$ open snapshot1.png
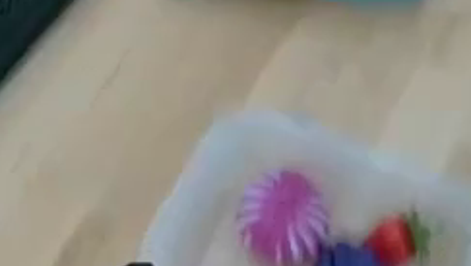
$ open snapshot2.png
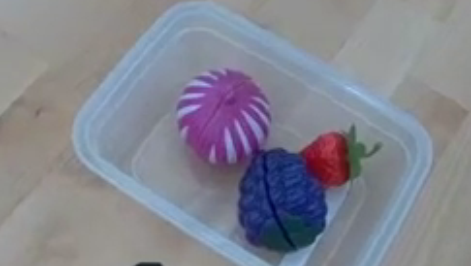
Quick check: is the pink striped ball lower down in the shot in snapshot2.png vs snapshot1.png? No.
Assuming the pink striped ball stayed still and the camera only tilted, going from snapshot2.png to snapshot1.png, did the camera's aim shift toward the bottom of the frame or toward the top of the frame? Toward the top of the frame.
